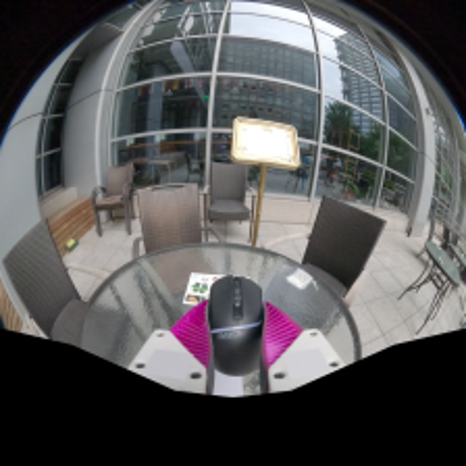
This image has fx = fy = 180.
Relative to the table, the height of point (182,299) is 0 millimeters.
